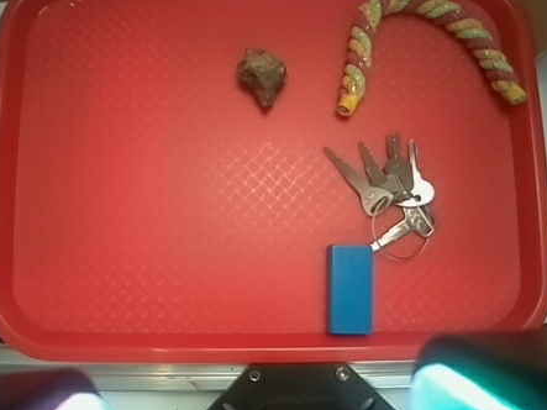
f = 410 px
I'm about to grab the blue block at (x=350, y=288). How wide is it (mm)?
About 32 millimetres.

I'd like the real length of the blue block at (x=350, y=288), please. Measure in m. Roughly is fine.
About 0.06 metres.

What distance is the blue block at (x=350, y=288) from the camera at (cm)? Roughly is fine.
About 28 centimetres.

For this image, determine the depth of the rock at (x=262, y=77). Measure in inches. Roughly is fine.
About 11 inches.

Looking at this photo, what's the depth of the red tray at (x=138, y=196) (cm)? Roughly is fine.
About 30 centimetres.

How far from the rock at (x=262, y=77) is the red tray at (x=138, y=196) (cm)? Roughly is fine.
About 12 centimetres.

